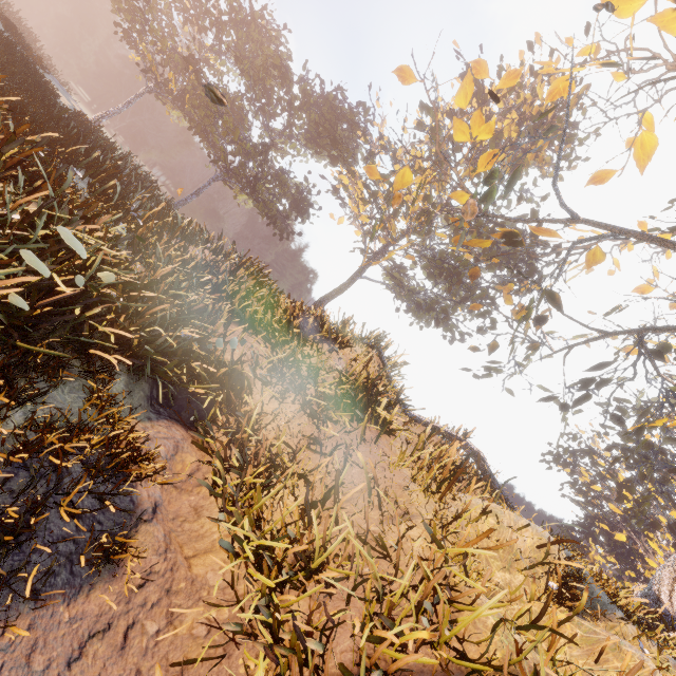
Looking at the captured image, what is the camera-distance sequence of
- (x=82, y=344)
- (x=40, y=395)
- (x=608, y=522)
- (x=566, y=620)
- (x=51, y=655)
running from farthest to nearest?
(x=608, y=522) > (x=566, y=620) > (x=82, y=344) > (x=40, y=395) > (x=51, y=655)

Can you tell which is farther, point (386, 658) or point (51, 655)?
point (386, 658)

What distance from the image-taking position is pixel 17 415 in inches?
159

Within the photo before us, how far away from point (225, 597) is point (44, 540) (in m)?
2.38

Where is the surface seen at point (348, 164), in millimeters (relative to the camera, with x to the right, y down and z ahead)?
(807, -13976, 27188)

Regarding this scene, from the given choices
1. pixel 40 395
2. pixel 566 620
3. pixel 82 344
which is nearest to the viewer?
pixel 40 395

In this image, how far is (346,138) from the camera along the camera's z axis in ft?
104

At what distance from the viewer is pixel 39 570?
11.0ft

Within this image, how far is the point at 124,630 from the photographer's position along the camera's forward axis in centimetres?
383

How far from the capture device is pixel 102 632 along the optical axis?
370 centimetres

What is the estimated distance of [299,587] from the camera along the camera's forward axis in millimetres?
4742

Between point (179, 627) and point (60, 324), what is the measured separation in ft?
15.5

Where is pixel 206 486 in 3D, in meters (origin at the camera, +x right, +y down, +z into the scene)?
(-2.28, 2.57, 5.86)

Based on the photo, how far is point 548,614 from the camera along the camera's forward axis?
20.4 feet

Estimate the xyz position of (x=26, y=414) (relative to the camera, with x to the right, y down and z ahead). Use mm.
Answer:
(-3839, 945, 4172)

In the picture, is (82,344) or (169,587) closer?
(169,587)

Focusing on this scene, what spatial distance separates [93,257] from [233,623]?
643 cm

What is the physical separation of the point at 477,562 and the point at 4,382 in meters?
7.72

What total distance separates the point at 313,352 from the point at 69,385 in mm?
6580

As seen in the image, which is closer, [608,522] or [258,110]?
[258,110]

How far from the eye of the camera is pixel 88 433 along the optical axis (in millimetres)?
4777

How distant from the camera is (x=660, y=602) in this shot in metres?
10.9

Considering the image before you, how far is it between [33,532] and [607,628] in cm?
996
